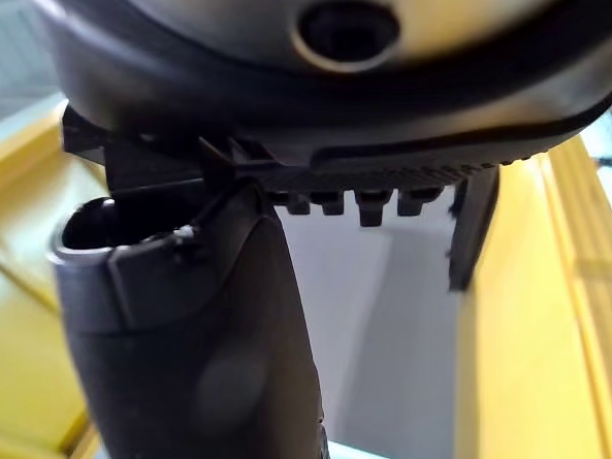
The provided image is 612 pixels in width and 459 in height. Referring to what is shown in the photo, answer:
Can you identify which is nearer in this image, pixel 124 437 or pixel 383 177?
pixel 124 437

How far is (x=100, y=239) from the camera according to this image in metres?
0.06

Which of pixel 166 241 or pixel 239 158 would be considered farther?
pixel 239 158

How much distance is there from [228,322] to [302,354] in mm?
30

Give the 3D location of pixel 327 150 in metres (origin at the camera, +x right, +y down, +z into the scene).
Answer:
(0.004, -0.016, 0.065)

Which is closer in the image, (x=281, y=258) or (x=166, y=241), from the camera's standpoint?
(x=166, y=241)

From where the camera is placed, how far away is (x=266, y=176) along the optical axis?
0.250 feet

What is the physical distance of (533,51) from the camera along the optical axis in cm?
4.8

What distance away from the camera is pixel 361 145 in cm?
6.4

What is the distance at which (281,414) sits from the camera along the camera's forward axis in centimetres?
6.7

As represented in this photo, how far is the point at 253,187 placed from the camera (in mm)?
67

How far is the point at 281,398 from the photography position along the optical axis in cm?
6.6

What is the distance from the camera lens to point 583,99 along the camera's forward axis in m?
0.06

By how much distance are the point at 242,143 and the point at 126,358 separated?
43 millimetres

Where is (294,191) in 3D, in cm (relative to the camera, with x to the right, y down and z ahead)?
(-0.3, -1.0, 8.6)

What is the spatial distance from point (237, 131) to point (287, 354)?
0.158 ft

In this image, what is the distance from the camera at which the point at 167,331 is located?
0.05 meters

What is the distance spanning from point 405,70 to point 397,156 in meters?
0.02

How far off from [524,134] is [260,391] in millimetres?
73

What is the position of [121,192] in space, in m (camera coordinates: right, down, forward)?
(-0.036, -0.007, 0.063)

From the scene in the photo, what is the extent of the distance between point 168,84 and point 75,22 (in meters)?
0.01
